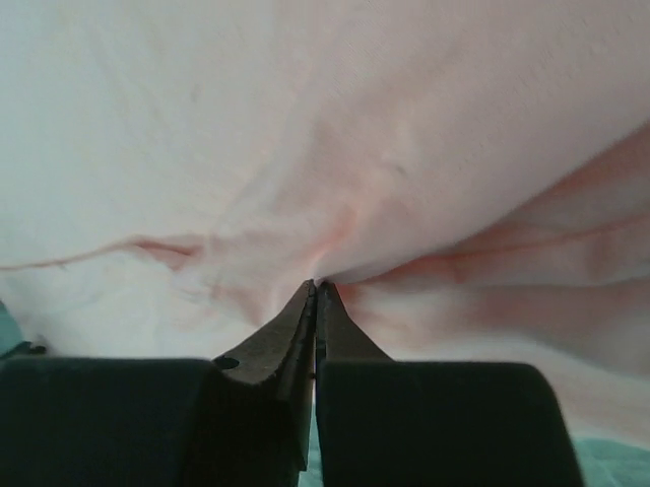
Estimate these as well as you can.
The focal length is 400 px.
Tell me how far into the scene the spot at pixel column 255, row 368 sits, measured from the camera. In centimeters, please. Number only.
7.2

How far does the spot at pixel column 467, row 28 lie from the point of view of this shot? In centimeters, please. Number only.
11.0

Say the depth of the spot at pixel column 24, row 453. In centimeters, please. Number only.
3.0

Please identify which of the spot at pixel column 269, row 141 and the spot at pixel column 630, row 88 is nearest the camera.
spot at pixel column 630, row 88

